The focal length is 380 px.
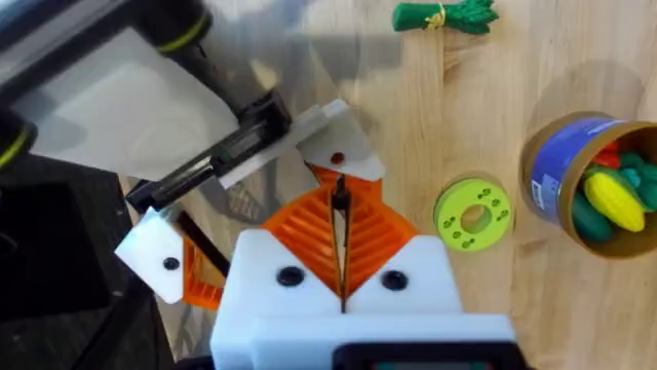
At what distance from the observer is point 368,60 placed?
1.270 feet

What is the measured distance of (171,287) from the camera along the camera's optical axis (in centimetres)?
25.1

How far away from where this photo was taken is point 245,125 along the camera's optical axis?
205 mm

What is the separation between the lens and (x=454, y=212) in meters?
0.43

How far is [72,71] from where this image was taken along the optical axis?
0.12 metres

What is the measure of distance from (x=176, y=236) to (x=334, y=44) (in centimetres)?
24.4

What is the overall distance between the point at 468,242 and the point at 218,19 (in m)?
0.36

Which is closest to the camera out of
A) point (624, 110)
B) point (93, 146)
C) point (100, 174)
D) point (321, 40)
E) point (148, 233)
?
point (93, 146)

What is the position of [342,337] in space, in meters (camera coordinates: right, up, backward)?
(0.003, -0.047, -0.112)

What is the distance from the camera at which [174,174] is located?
21.1 centimetres

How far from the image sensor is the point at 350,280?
0.16 meters

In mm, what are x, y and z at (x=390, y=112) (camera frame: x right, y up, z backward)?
(62, 72, -407)

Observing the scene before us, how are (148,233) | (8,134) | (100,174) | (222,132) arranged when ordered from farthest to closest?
(100,174), (148,233), (222,132), (8,134)

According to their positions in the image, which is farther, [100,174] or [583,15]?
[100,174]

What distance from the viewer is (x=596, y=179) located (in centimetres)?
35.8

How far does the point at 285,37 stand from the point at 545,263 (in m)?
0.43

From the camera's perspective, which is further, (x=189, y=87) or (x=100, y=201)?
(x=100, y=201)

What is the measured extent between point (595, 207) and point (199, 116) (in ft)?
1.26

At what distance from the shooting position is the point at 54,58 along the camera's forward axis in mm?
91

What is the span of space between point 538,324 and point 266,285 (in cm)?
51.6

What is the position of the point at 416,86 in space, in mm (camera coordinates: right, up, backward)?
(89, 99, -401)

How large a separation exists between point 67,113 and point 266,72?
0.893 ft
